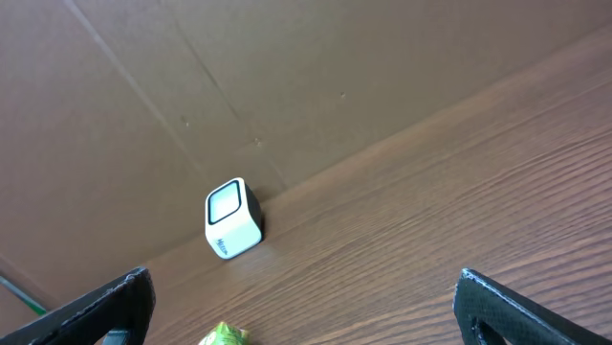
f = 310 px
1. What's the camera's distance to pixel (224, 326)?
A. 324 millimeters B. 684 millimeters
A
2. Pixel (197, 269) from pixel (224, 326), distance?
A. 291 millimeters B. 934 millimeters C. 429 millimeters D. 633 millimeters
A
3. Let me check the distance from pixel (446, 179) to pixel (581, 220).
A. 158 millimeters B. 97 millimeters
A
4. Next: pixel (581, 220) or pixel (197, 269), which is closer to the camera?
A. pixel (197, 269) B. pixel (581, 220)
B
5. How far from the camera would you say pixel (398, 52) is?
A. 281 millimeters B. 1077 millimeters C. 550 millimeters
C
6. Depth estimate for pixel (478, 62), please.
A. 551 millimeters B. 1015 millimeters
A
